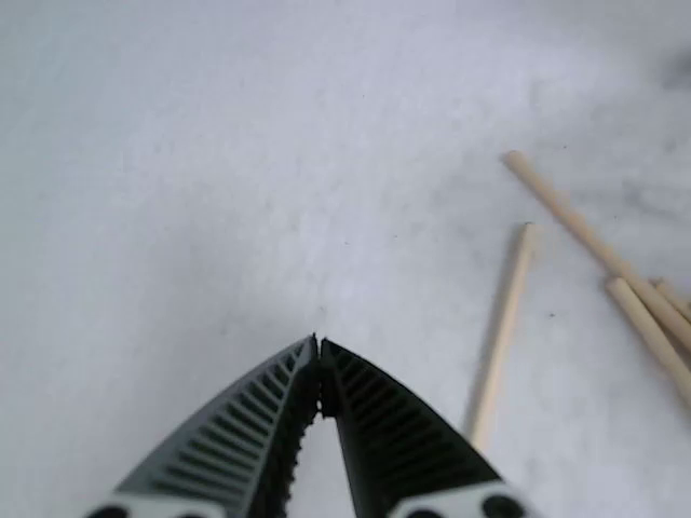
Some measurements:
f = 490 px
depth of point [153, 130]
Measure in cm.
about 21.7 centimetres
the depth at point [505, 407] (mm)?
about 149 millimetres
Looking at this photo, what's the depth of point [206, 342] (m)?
about 0.177 metres
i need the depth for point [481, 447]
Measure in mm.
about 147 millimetres
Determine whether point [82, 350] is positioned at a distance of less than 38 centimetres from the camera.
yes
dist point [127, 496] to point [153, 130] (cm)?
about 17.4 centimetres
